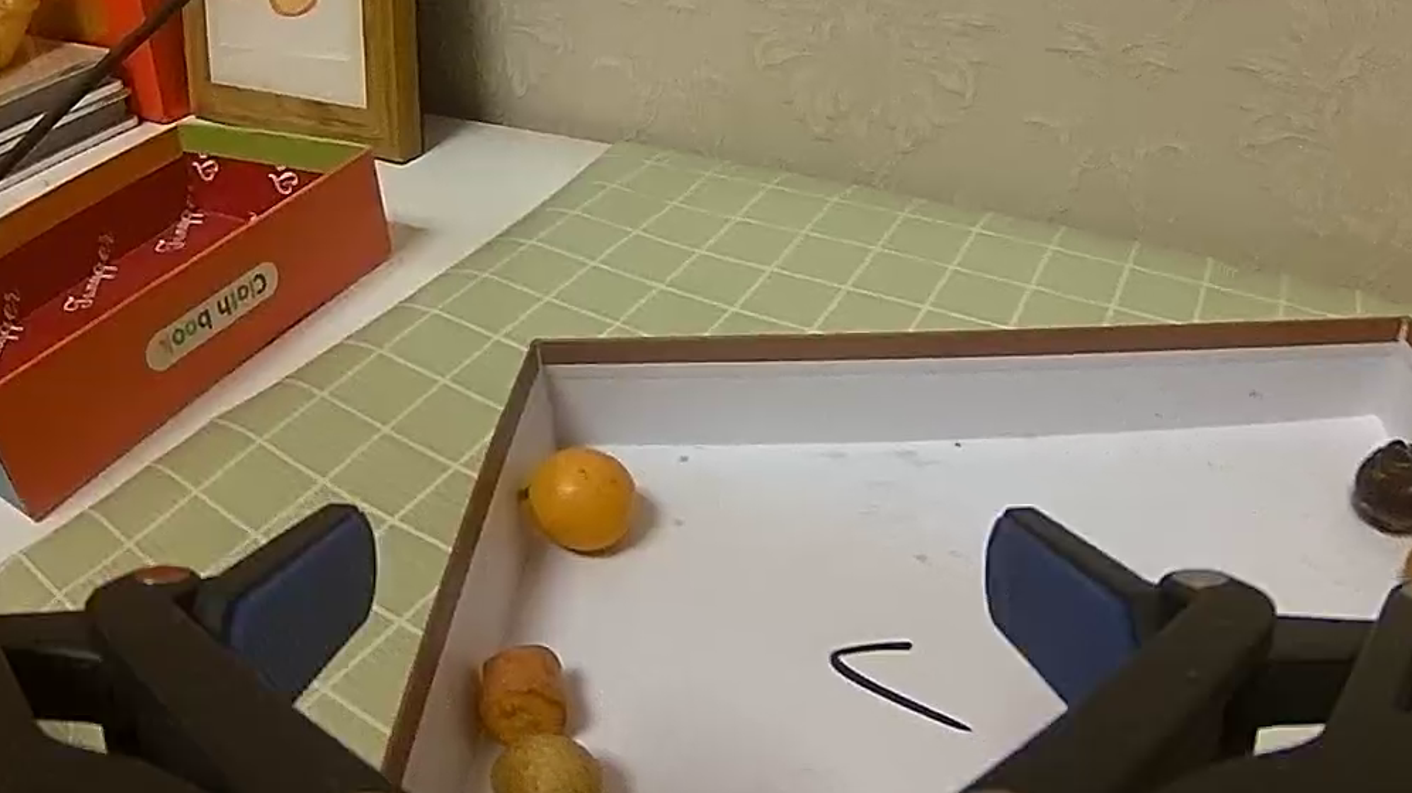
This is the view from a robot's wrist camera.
[request] Of the orange at (581, 500) and the dark fruit at (1407, 486), how many sit further left in the photo than the dark fruit at (1407, 486): one or none?
a: none b: one
[reply] b
[request] To reach the open red box at (146, 302) from the image centre, should the gripper move towards or away from the image's right edge?
a: towards b: away from
[reply] b
[request] Assuming grippers parked at each side edge of the image and the closer one picks things up, will the right gripper pick up the dark fruit at (1407, 486)?
a: no b: yes
[reply] b
